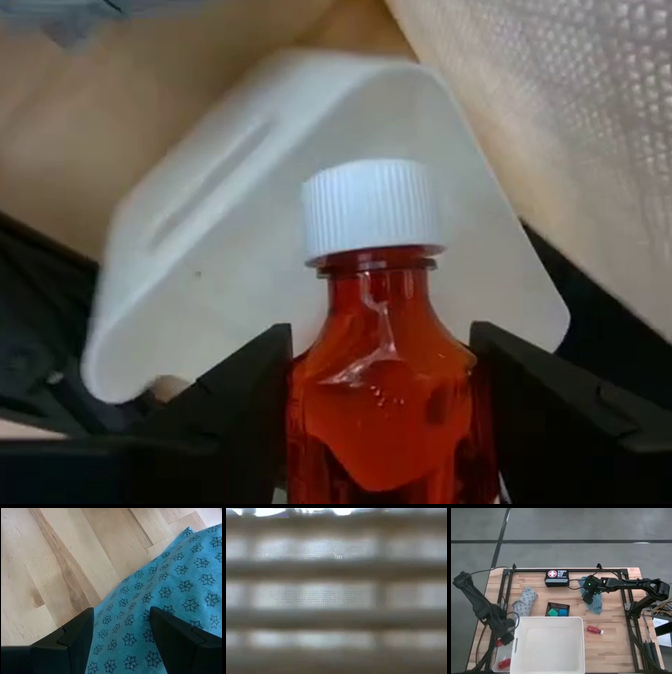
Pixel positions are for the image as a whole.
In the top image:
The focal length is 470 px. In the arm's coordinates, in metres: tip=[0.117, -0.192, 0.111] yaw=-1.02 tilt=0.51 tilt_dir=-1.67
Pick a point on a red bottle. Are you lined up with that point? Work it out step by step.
Red bottle: at (380, 384)
Going straight down, the gripper lands at: (386, 340)
Error right in the image ≈ -0.013 m
Error up in the image ≈ 0.016 m, ignoring height (the point only appears below the landing spot because of the viewpoint)
Image right, in the arm's axes = (cos(yaw), sin(yaw)) = (cos(-1.02), sin(-1.02)) = (0.523, -0.852)
Image up, in the arm's axes = (-sin(yaw), cos(yaw)) = (0.852, 0.523)
Move = error right × image right + error up × image up = -0.013 × (0.523, -0.852) + 0.016 × (0.852, 0.523) = (0.007, 0.019) m
Target = tip + move = (0.117, -0.192) + (0.007, 0.019) = (0.124, -0.173) m
Distance to move = √(0.007² + 0.019²) = 0.02025 m
Lined up (within 0.02 m)? 0.02025 ≥ 0.02, so no
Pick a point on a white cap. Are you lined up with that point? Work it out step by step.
White cap: at (370, 208)
Going straight down, the gripper lands at: (386, 340)
Error right in the image ≈ -0.005 m
Error up in the image ≈ 0.037 m
Image right, in the arm's axes = (cos(yaw), sin(yaw)) = (cos(-1.02), sin(-1.02)) = (0.523, -0.852)
Image up, in the arm's axes = (-sin(yaw), cos(yaw)) = (0.852, 0.523)
Move = error right × image right + error up × image up = -0.005 × (0.523, -0.852) + 0.037 × (0.852, 0.523) = (0.029, 0.024) m
Target = tip + move = (0.117, -0.192) + (0.029, 0.024) = (0.146, -0.168) m
Distance to move = √(0.029² + 0.024²) = 0.038 m
Lined up (within 0.02 m)? 0.038 ≥ 0.02, so no
